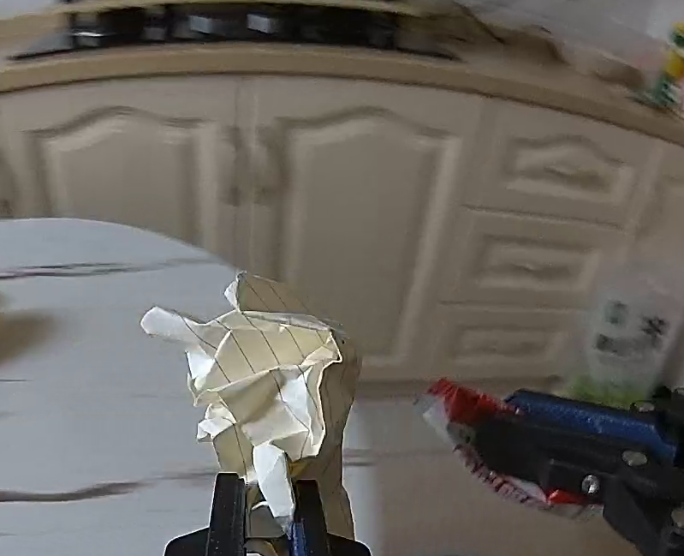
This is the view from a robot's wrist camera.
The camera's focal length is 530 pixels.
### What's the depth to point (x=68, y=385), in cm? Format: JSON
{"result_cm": 27.9}

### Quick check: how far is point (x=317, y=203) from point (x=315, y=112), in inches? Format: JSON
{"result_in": 6.3}

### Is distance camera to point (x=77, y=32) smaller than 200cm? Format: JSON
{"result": true}

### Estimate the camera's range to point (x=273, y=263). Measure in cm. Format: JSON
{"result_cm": 96.1}

